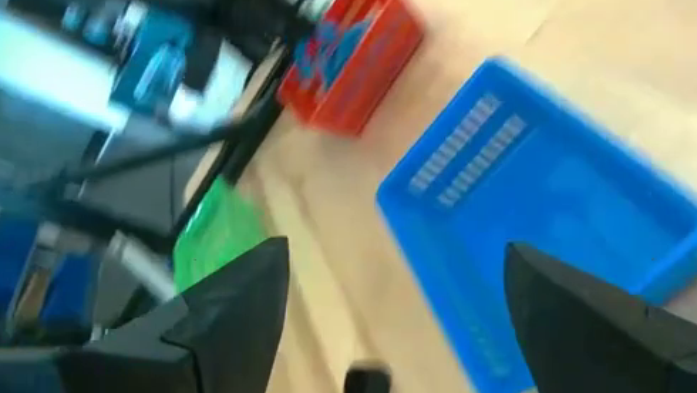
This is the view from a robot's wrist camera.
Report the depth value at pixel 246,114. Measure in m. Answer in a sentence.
From the viewpoint of this photo, pixel 246,114 is 0.626m away.

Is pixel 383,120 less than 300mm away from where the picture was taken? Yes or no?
No.

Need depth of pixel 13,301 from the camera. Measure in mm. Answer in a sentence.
Pixel 13,301 has a depth from the camera of 3253mm.

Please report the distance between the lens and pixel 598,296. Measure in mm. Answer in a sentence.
In this image, the depth of pixel 598,296 is roughly 76mm.

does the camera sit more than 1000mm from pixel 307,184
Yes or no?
No.

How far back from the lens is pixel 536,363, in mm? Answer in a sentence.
From the viewpoint of this photo, pixel 536,363 is 90mm away.

